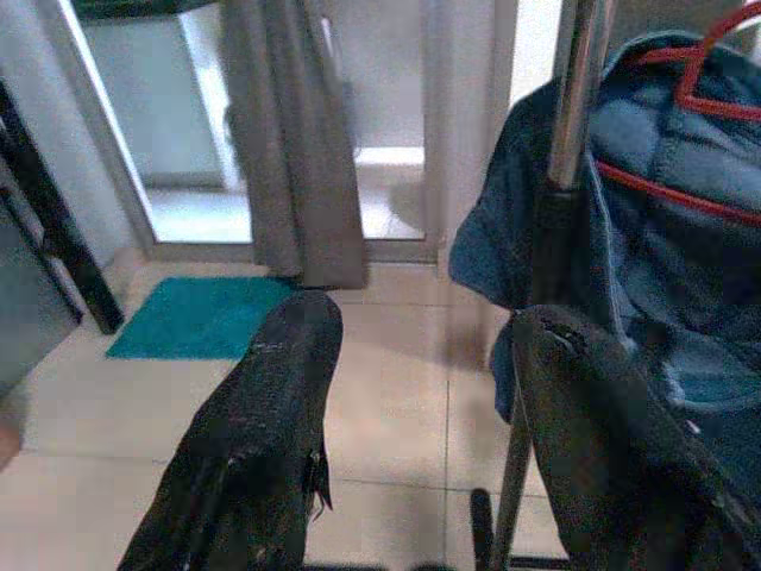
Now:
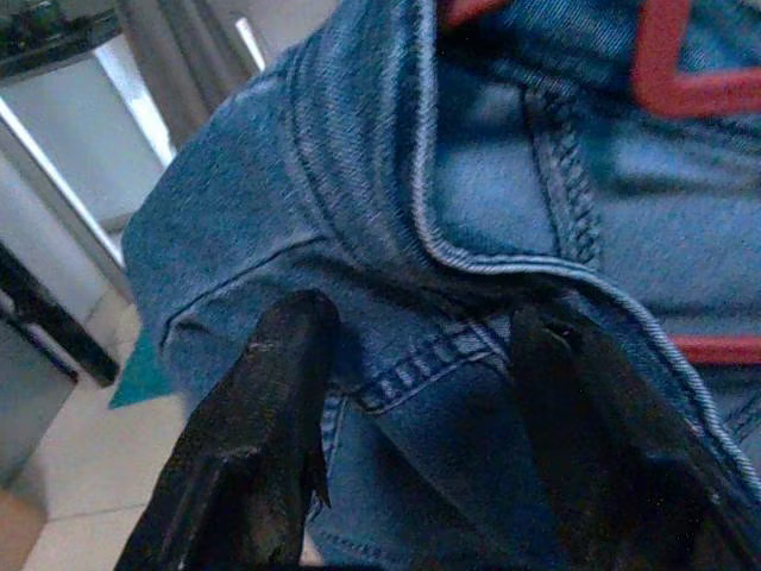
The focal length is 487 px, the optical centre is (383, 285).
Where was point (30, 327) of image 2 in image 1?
[52, 261]
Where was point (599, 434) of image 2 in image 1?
on the gripper
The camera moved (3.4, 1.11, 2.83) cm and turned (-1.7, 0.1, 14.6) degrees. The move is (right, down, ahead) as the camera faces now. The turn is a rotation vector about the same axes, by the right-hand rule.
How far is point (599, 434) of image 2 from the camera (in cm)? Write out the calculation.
Same point in image 1: it moves with the camera, so can't triangulate
Depth by eye ≈ 6.7 cm
